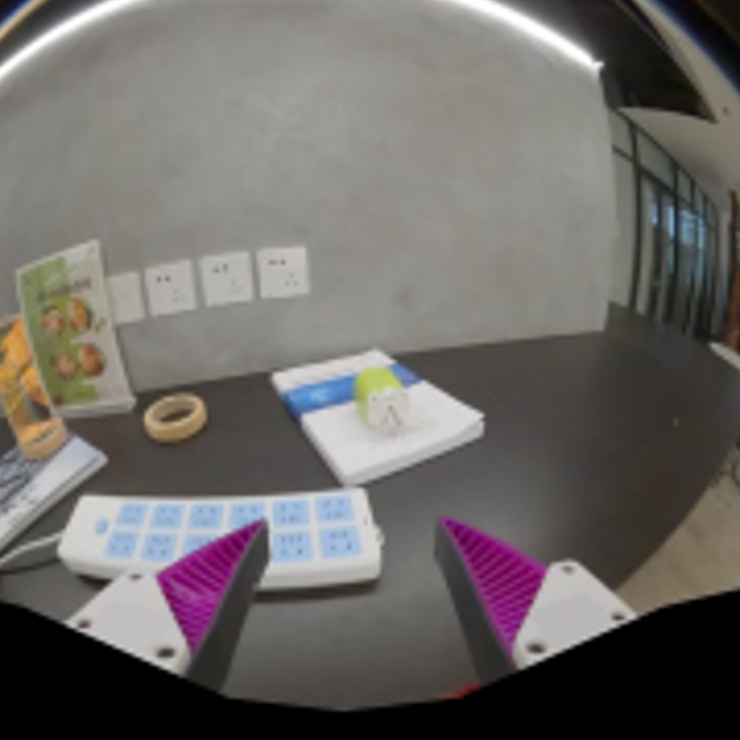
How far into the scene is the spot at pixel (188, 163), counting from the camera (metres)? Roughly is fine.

0.48 metres

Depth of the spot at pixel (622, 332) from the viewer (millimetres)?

949 millimetres

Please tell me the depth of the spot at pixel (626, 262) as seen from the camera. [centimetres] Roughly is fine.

308 centimetres

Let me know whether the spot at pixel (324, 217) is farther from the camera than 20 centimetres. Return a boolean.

True

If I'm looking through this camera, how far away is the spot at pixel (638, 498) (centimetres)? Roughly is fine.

34 centimetres

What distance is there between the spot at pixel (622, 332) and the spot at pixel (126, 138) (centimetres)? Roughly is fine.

137 centimetres

